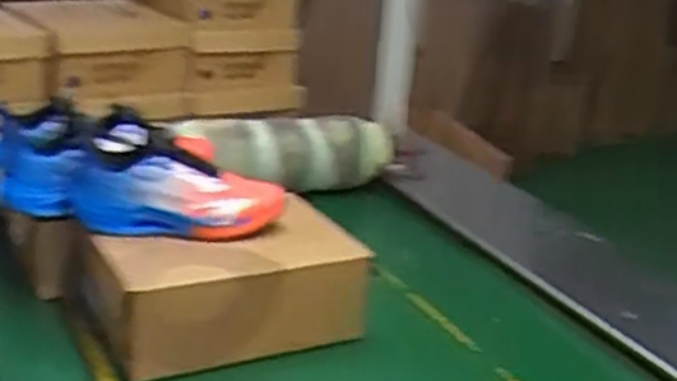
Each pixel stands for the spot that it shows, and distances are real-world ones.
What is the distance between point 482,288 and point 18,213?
2.276 feet

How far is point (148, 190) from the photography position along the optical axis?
111.6cm

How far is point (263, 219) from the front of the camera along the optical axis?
1152 mm

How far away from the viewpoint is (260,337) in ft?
3.472

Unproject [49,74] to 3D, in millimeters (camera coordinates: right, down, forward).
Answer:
(-485, -195, 1485)

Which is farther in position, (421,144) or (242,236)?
(421,144)

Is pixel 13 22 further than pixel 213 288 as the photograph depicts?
Yes

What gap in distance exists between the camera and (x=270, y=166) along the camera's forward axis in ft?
5.335

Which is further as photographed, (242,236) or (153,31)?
(153,31)

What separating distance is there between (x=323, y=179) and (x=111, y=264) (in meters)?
0.655

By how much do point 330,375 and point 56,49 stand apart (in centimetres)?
76.5

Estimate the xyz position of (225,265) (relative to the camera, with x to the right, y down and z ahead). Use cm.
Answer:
(-13.7, 9.1, 106.7)

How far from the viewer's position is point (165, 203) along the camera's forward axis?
1.118m

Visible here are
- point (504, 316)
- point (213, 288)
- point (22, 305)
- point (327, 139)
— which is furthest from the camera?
point (327, 139)

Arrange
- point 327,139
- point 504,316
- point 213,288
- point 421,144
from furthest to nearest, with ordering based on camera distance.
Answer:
point 421,144, point 327,139, point 504,316, point 213,288

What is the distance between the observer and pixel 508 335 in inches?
49.53

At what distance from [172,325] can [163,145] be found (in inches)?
9.48

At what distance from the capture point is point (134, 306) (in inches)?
38.62

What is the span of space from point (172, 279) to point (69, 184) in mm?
227

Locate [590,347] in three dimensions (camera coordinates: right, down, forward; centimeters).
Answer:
(35.4, 22.0, 121.4)

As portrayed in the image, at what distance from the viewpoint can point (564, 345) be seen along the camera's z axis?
1223 mm

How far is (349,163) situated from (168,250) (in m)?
0.625

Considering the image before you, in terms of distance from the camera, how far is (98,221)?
44.40 inches
